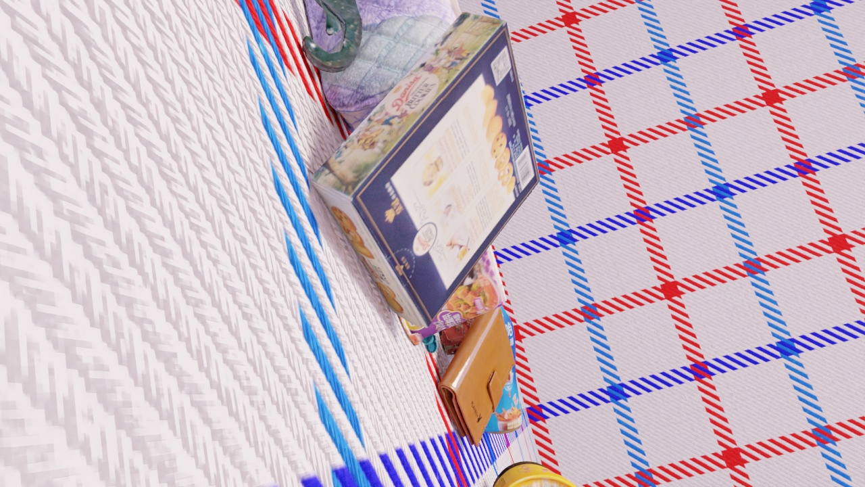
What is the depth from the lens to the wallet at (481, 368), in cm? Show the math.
Edges: (503, 314), (452, 420)
Physical size across the view ~ 13.5 cm
Size in pixels = sqrt((503 - 452)**2 + (420 - 314)**2) = 118 px
Focal length ~ 620 px
Depth = focal length * physical size / size in pixels = 620 * 13.5 / 118 = 70.9 cm
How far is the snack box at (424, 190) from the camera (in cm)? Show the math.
Edges: (511, 45), (342, 232)
Physical size across the view ~ 19.9 cm
Size in pixels = sqrt((511 - 342)**2 + (232 - 45)**2) = 252 px
Depth = focal length * physical size / size in pixels = 620 * 19.9 / 252 = 49.0 cm
